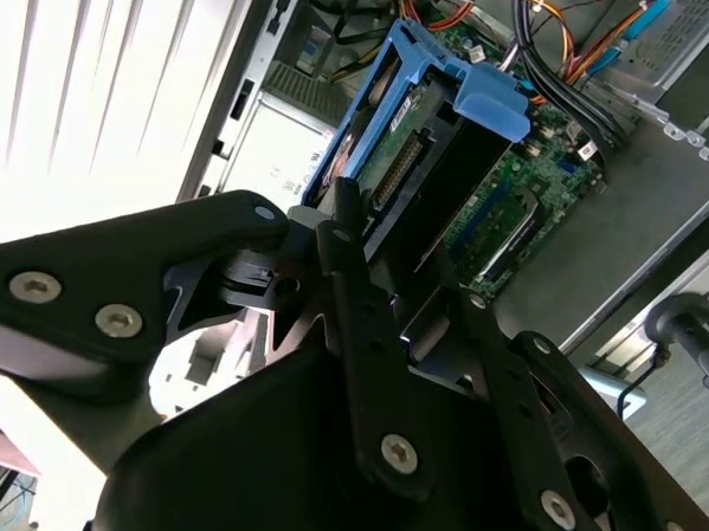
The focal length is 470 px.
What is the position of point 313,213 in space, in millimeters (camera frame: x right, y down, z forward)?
(-12, -15, 130)

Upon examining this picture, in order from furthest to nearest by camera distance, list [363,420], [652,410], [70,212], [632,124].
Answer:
[652,410]
[70,212]
[632,124]
[363,420]

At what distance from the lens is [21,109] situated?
449mm

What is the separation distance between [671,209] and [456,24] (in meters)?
0.23

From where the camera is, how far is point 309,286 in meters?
0.11

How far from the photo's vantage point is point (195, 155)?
30.1 cm

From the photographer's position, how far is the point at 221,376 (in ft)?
2.09

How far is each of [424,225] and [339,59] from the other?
335 millimetres

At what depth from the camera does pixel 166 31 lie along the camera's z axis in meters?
0.41

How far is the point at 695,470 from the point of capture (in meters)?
2.26

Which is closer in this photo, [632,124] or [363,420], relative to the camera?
[363,420]

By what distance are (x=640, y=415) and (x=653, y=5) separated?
2139mm

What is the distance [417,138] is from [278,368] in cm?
7.9

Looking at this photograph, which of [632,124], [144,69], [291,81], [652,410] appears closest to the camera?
[291,81]

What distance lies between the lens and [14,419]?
0.219 ft

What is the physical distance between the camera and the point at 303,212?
0.13 m

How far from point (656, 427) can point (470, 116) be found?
247.1cm

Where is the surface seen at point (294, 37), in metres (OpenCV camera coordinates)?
(-0.036, -0.137, 0.277)

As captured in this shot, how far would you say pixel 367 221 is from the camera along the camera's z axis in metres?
0.14

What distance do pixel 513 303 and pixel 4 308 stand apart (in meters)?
0.52

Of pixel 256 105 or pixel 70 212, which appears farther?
pixel 70 212

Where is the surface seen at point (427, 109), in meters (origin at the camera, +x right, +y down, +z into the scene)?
(0.020, -0.043, 0.129)

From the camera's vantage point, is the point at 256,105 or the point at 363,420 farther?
the point at 256,105
